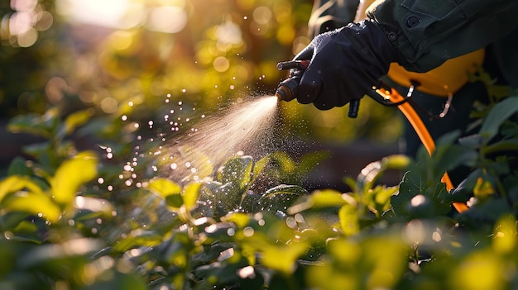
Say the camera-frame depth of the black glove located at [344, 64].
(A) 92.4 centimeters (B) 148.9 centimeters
(B) 148.9 centimeters

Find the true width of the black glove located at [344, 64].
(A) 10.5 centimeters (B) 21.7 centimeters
(A) 10.5 centimeters

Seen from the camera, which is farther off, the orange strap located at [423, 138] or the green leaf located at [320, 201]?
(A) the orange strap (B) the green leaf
(A) the orange strap

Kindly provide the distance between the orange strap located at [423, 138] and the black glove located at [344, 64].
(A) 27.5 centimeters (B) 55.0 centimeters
(A) 27.5 centimeters

